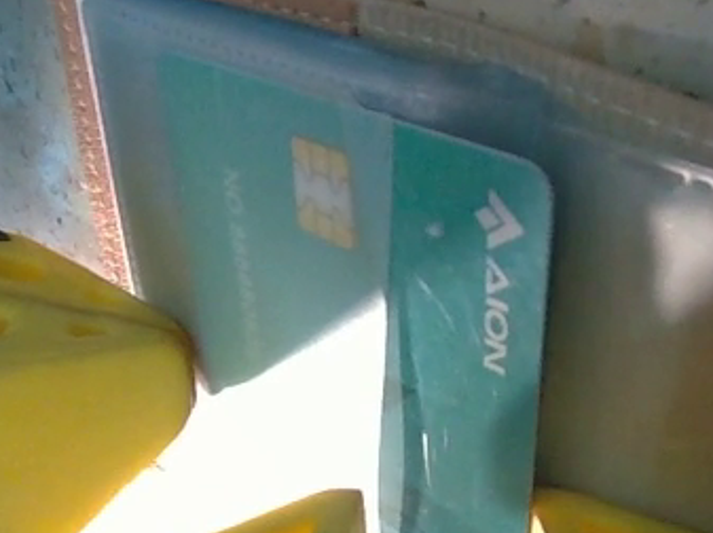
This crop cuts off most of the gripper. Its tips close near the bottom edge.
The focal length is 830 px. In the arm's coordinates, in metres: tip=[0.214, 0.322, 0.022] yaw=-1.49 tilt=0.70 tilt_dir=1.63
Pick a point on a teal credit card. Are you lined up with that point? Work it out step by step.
Teal credit card: at (322, 204)
Where the gripper would land if lowered straight down: (442, 529)
Gap right in the picture ≈ -0.014 m
Gap up in the picture ≈ 0.036 m
Picture right, in the arm's axes = (cos(yaw), sin(yaw)) = (cos(-1.49), sin(-1.49)) = (0.081, -0.997)
Picture up, in the arm's axes = (-sin(yaw), cos(yaw)) = (0.997, 0.081)
Move = gap right * picture right + gap up * picture up = -0.014 * (0.081, -0.997) + 0.036 * (0.997, 0.081) = (0.035, 0.017) m
Target = tip + move = (0.214, 0.322) + (0.035, 0.017) = (0.249, 0.339) m
Distance to move = sqrt(0.035^2 + 0.017^2) = 0.039 m
Lined up (within 0.02 m)? 0.039 >= 0.02, so no
